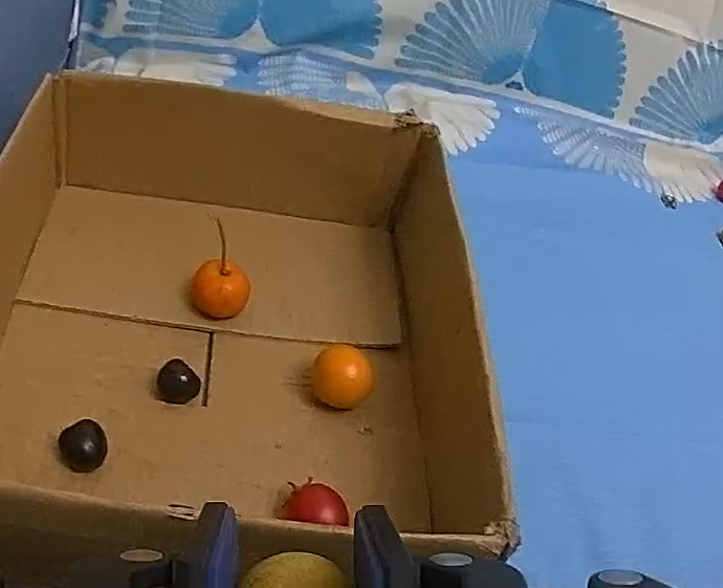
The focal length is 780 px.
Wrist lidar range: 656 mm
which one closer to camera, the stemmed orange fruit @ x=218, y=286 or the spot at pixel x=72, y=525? spot at pixel x=72, y=525
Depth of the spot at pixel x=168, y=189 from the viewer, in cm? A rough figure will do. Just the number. 58
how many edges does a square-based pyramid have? Eight edges
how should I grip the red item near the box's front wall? Gently, clear of the wall
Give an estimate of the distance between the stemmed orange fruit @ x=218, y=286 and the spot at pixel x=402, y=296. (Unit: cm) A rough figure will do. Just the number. 14
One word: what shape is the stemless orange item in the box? Round
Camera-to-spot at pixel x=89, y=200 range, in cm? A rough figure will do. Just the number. 57
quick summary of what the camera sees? An open cardboard box with a few small, round fruit-like items in it, on a blue cloth with a patterned border, with the gripper at the bottom edge.
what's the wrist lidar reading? The wrist lidar reads 656 mm.
